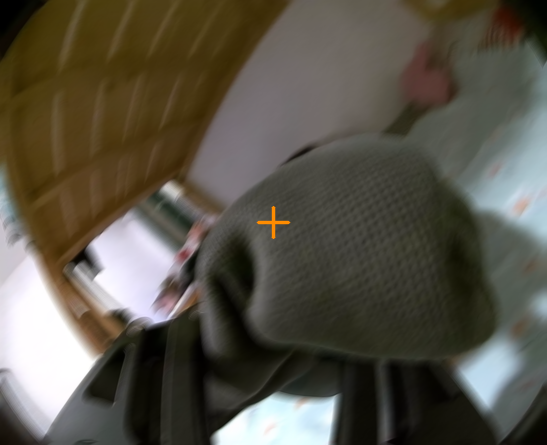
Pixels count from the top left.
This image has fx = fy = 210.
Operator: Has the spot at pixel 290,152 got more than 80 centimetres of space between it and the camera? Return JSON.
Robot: {"estimate": true}
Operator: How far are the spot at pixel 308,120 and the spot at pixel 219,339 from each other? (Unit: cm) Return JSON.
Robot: {"estimate_cm": 110.9}
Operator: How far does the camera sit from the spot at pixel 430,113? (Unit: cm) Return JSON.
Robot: {"estimate_cm": 47.1}
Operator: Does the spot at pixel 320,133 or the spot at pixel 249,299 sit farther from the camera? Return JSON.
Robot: {"estimate": "spot at pixel 320,133"}
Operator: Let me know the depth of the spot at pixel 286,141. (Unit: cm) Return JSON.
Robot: {"estimate_cm": 110.7}
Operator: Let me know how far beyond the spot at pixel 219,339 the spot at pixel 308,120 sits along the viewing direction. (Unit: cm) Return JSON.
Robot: {"estimate_cm": 93.7}
